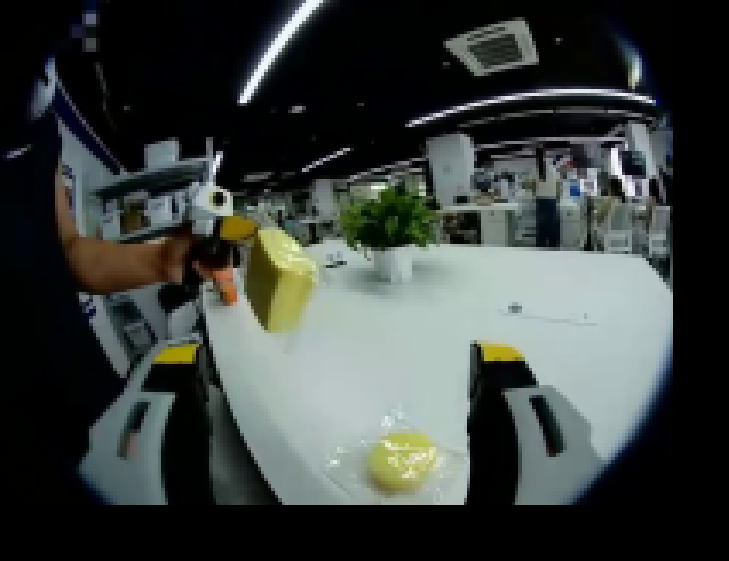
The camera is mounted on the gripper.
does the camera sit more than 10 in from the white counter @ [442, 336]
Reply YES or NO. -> YES
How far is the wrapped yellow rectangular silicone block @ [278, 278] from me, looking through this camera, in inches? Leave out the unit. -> 7.3
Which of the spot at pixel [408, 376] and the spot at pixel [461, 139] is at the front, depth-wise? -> spot at pixel [408, 376]
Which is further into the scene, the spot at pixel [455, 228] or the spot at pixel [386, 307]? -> spot at pixel [455, 228]
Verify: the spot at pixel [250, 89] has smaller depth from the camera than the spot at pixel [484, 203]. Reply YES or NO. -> YES
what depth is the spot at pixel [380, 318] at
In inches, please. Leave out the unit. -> 21.7
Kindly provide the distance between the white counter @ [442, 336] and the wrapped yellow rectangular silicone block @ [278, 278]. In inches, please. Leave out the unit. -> 15.4
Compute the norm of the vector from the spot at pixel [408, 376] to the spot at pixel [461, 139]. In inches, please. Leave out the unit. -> 238.0
